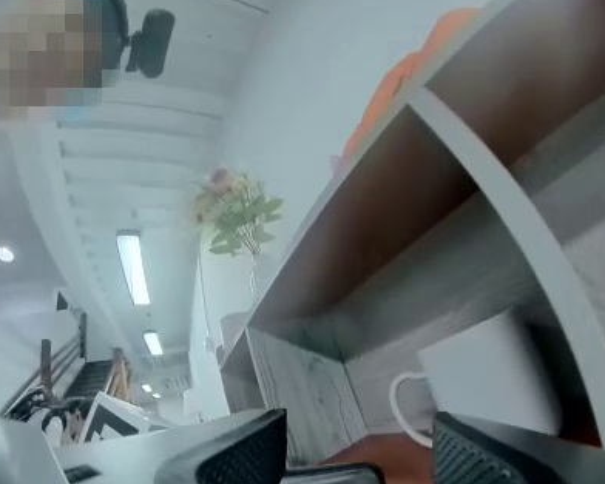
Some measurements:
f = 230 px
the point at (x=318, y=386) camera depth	28.5 cm
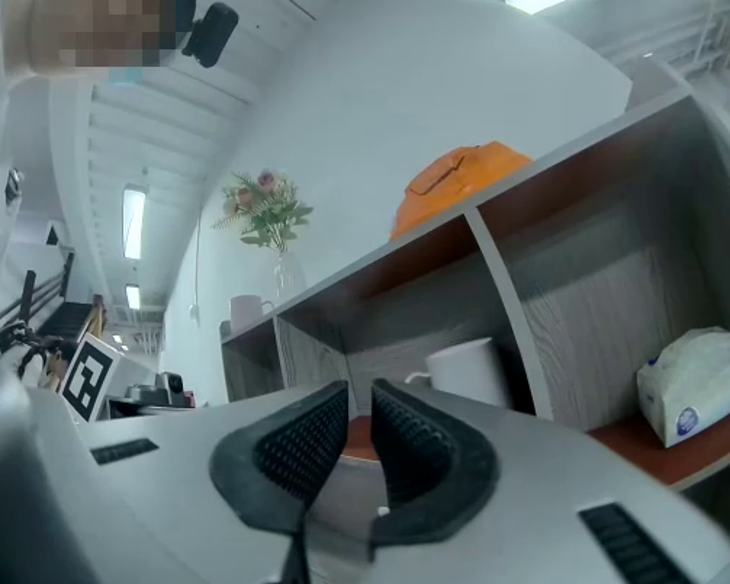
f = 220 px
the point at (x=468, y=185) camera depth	18.4 cm
